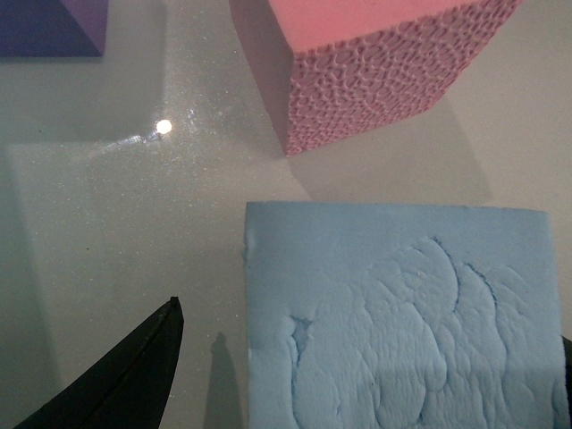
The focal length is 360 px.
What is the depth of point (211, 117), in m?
0.137
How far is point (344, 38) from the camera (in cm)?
7.4
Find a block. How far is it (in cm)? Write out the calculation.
Position in the image: (402, 313)
Opposite edges: (247, 315), (559, 315)
Size in pixels = 559 - 247 = 312 px
Real size ≈ 5.7 cm
Distance = focal length × real size / size in pixels = 360 × 5.7 / 312 = 6.6 cm
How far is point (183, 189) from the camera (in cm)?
13.1
